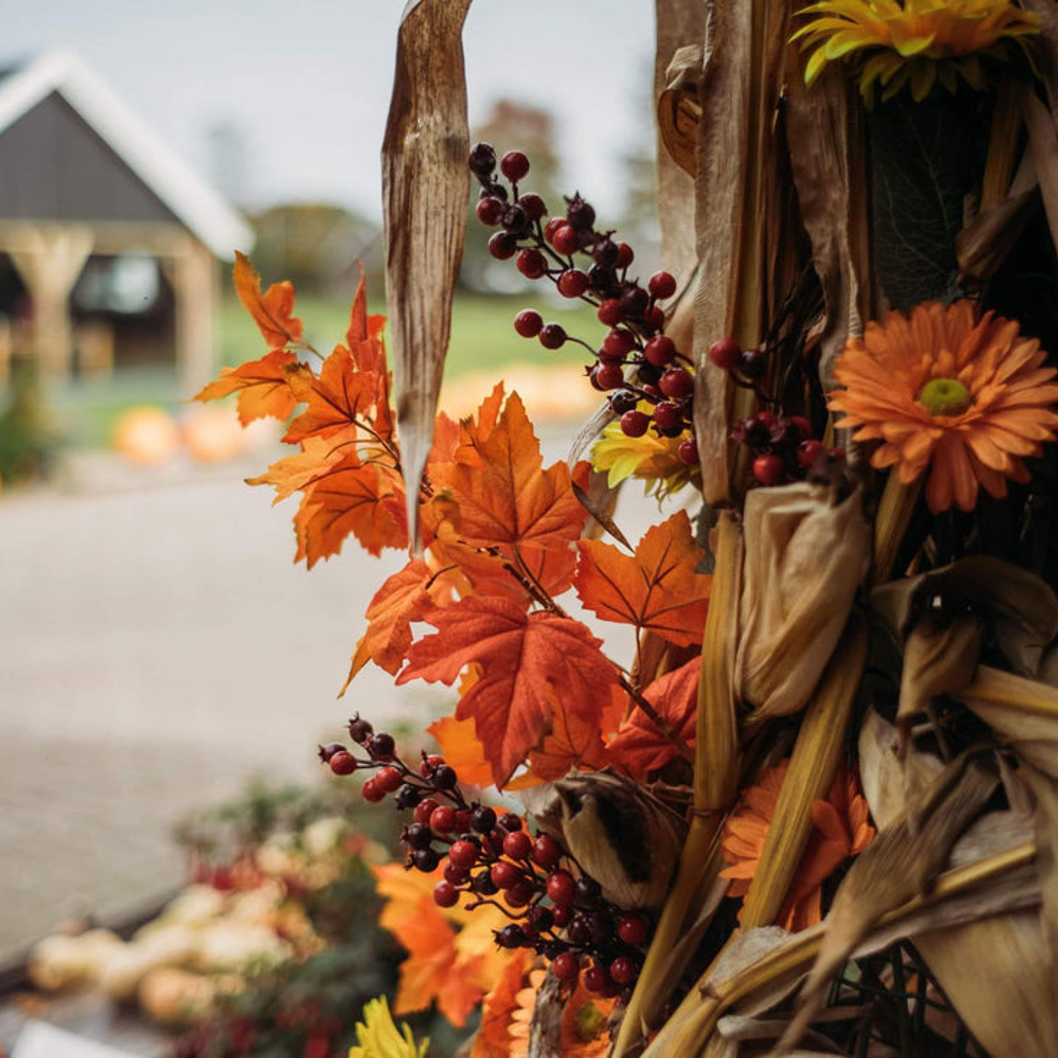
the orange gerbera daisy at (949,399) observed depth: 0.82 metres
the dried corn husk at (794,590) z-depth: 0.84 metres
distance camera to the cluster of red berries at (500,868): 0.94 metres
lens-to-spot at pixel (846,152) distance: 0.87 metres
